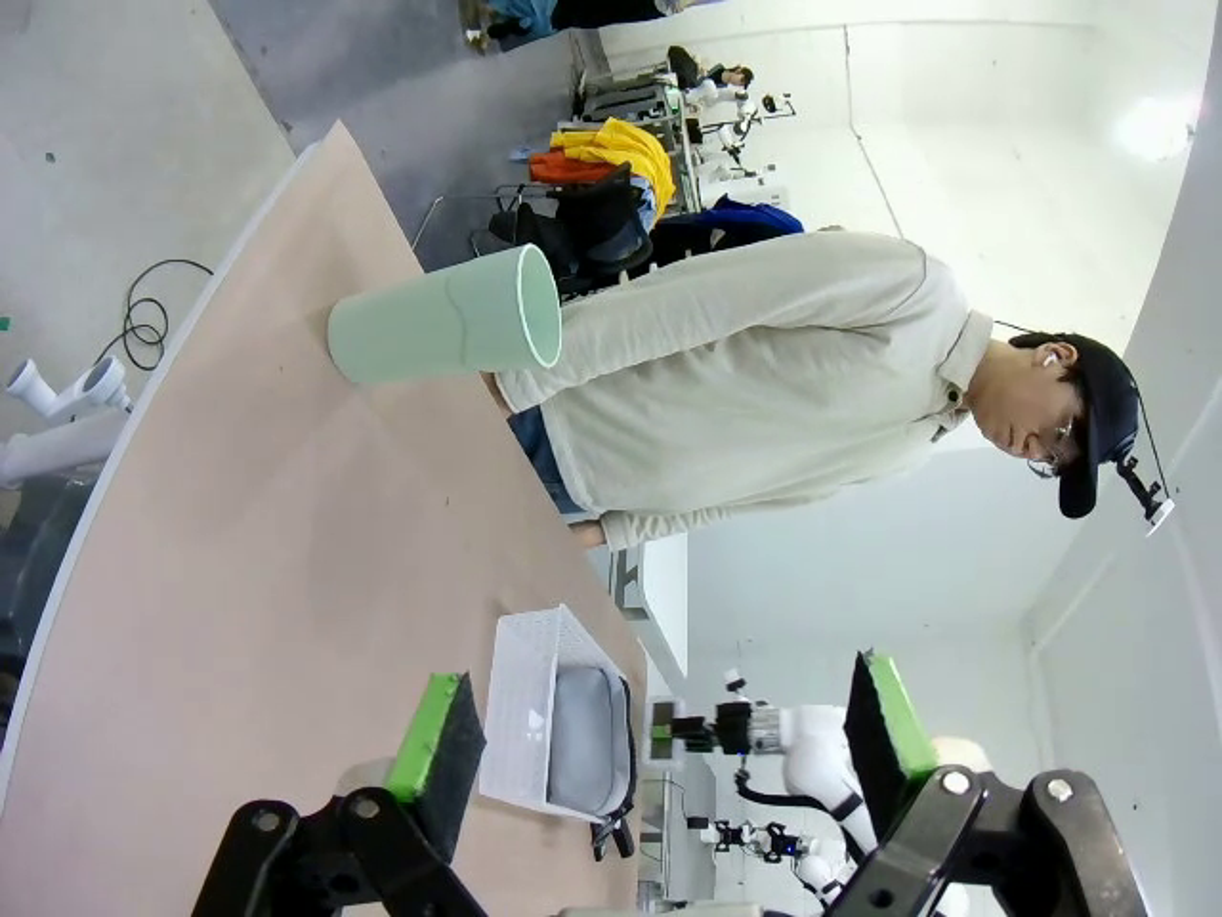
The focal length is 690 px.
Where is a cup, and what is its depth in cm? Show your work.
Location: (443, 318)
Endpoints: (439, 270), (448, 372)
Size in pixels = √((448 - 439)² + (372 - 270)²) = 102 px
True size ≈ 7.1 cm
Distance from the camera = focal length × true size / size in pixels = 690 × 7.1 / 102 = 48.0 cm
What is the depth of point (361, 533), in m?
0.502
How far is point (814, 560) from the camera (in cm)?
325.9
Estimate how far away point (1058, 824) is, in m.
0.073
